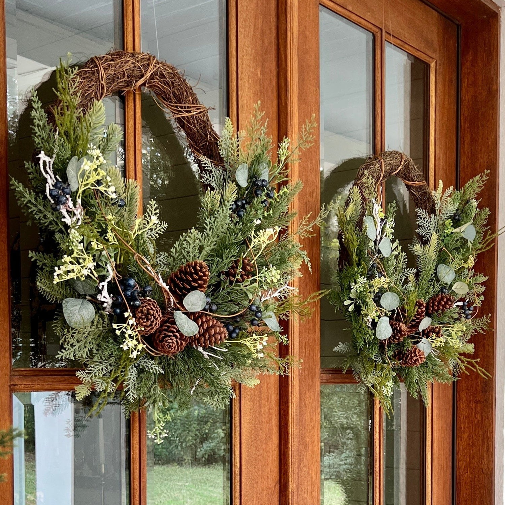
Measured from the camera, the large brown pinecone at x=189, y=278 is 1.59 metres away.
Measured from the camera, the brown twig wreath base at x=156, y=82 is 1.73 metres away.
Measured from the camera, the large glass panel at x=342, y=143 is 2.26 metres away.
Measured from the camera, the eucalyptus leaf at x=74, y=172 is 1.50 metres away.
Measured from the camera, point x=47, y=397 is 1.63 metres away.
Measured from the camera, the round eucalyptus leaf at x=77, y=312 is 1.52 metres away.
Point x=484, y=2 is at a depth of 2.58 metres.
